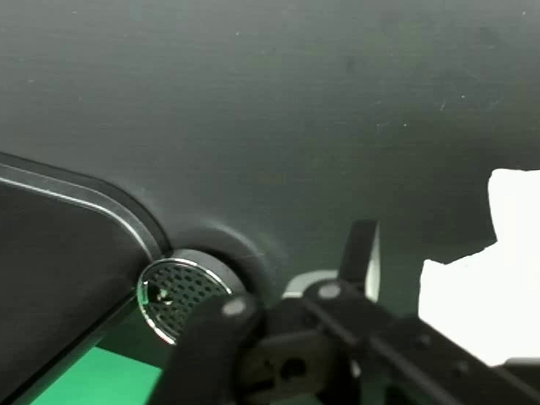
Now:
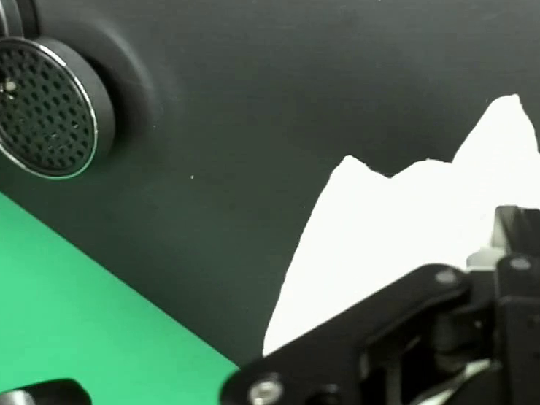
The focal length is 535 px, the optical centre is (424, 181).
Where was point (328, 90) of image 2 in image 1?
[392, 205]
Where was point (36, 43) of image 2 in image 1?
[173, 258]
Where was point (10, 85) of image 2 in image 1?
[164, 293]
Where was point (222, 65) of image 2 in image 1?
[307, 218]
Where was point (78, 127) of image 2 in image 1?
hidden
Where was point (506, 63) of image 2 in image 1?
[520, 132]
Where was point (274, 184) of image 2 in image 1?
[380, 292]
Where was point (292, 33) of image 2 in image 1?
[350, 175]
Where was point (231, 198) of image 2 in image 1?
hidden
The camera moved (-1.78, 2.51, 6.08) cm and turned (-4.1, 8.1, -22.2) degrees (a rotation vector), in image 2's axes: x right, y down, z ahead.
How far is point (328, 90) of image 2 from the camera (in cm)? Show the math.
Match in image 1: (392, 205)
Lens distortion: small
Corrected for the turn = (392, 205) rotated by (4.1, -8.1, 22.2) degrees = (317, 139)
Parallax in y = 139 - 90 = 49 px
Pixels from centre = 139 - 181 = -42 px
Depth = (focal length × move down - pixels from centre × move ahead) / parallax = (535 × 2.51 - (-42) × 6.08) / 49 = (1342.85 - (-255.36)) / 49 = 1598.21 / 49 = 32.6 cm
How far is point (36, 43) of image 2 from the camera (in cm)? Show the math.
Match in image 1: (173, 258)
Lens distortion: small
Corrected for the turn = (173, 258) rotated by (4.1, -8.1, 22.2) degrees = (71, 101)
Parallax in y = 101 - 43 = 58 px
Pixels from centre = 101 - 181 = -80 px
Depth = (focal length × move down - pixels from centre × move ahead) / parallax = (535 × 2.51 - (-80) × 6.08) / 58 = (1342.85 - (-486.4)) / 58 = 1829.25 / 58 = 31.5 cm
